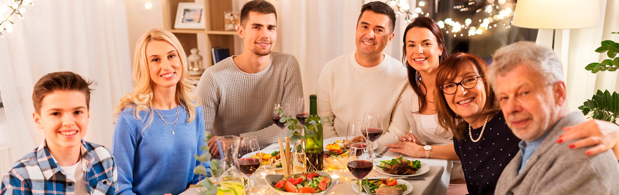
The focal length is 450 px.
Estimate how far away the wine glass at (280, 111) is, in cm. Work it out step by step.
Edge pixels: (285, 103), (281, 128)
Real size ≈ 10.8 cm
Apparent size = √((285 − 281)² + (128 − 103)²) = 25 px
Depth = focal length × real size ÷ apparent size = 450 × 10.8 ÷ 25 = 194.4 cm
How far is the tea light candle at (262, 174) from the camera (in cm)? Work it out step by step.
Edge pixels: (254, 173), (275, 173)
Real size ≈ 8.3 cm
Apparent size = 275 − 254 = 21 px
Depth = focal length × real size ÷ apparent size = 450 × 8.3 ÷ 21 = 177.9 cm
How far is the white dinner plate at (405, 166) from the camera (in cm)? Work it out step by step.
Edge pixels: (374, 166), (429, 168)
Real size ≈ 21.6 cm
Apparent size = √((429 − 374)² + (168 − 166)²) = 55 px
Depth = focal length × real size ÷ apparent size = 450 × 21.6 ÷ 55 = 176.7 cm
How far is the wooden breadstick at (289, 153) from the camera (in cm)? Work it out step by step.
Edge pixels: (287, 137), (289, 175)
Real size ≈ 13.9 cm
Apparent size = √((289 − 287)² + (175 − 137)²) = 38 px
Depth = focal length × real size ÷ apparent size = 450 × 13.9 ÷ 38 = 164.6 cm
